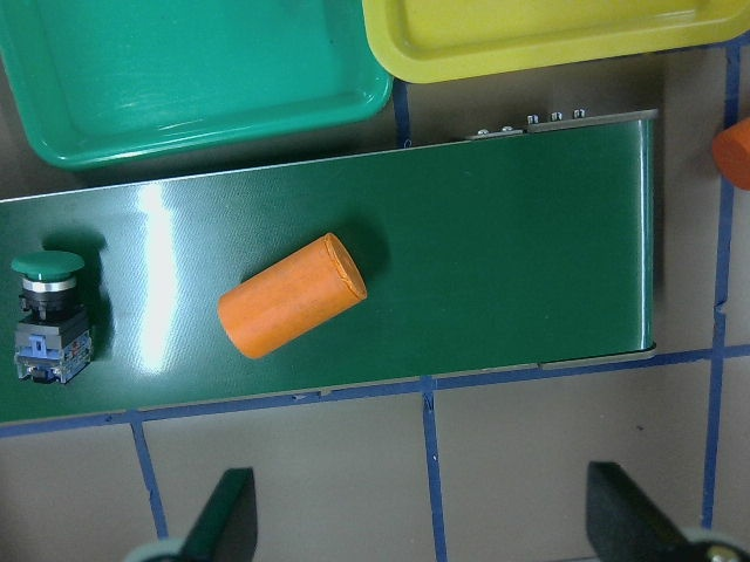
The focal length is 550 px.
Input: Is the green button at column 48, row 266 closest to the left or right edge of the photo?
Output: Left
Input: Suppose the picture is rotated 360 degrees. Which side of the gripper would the green button at column 48, row 266 then be on, right or left?
Output: Left
Input: Which direction, right or left, would you tug the green tray at column 118, row 81 to get it nearer the middle of the image?
Output: Right
